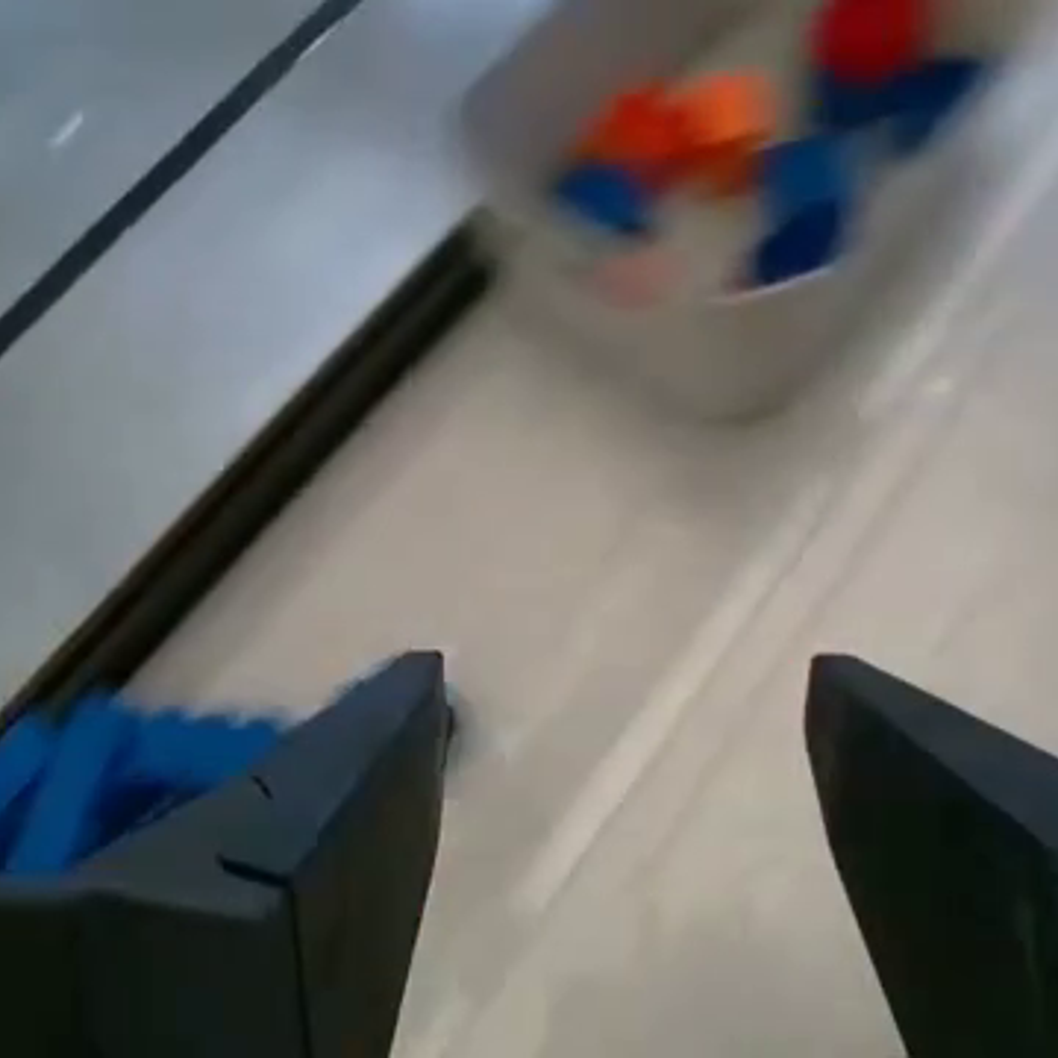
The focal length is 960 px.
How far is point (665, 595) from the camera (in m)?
0.322
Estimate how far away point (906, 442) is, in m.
0.328
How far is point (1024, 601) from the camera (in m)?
0.299
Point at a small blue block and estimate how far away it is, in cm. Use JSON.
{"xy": [601, 192], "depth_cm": 36.8}
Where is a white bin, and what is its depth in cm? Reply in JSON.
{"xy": [724, 351], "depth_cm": 29.5}
